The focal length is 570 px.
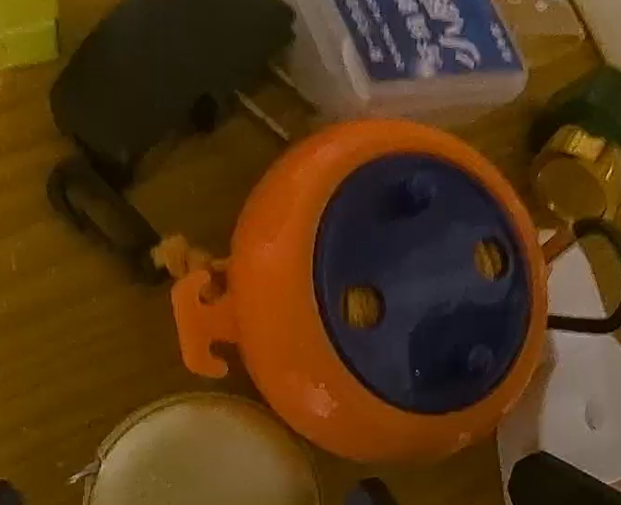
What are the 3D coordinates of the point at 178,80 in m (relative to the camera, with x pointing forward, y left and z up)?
(0.129, 0.030, 0.042)

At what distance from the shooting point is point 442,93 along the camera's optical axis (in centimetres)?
14.5

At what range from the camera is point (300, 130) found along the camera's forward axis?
161mm

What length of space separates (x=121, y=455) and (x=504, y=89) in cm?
14.2

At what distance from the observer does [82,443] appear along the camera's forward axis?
0.11m

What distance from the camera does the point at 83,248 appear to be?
5.05 inches

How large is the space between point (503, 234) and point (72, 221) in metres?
0.10

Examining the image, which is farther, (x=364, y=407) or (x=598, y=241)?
(x=598, y=241)

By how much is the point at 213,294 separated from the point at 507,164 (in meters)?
0.12

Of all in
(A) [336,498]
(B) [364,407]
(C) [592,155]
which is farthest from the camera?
(C) [592,155]

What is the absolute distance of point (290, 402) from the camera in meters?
0.11

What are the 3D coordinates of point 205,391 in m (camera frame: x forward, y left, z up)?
(0.129, 0.024, -0.033)

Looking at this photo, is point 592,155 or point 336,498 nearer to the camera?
point 336,498

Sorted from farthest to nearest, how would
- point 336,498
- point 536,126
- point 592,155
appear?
1. point 536,126
2. point 592,155
3. point 336,498

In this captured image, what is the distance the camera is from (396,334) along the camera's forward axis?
111mm

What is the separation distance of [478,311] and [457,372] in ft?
0.05

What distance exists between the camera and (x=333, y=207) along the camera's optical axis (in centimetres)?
11.1

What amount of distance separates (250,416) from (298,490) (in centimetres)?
2.0

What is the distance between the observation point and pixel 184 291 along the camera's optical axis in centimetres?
12.0

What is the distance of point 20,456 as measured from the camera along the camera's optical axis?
108 millimetres

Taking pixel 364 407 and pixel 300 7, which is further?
pixel 300 7

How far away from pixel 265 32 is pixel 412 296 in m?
0.08

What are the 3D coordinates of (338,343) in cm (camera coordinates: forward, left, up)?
(10.6, -0.5, -1.7)
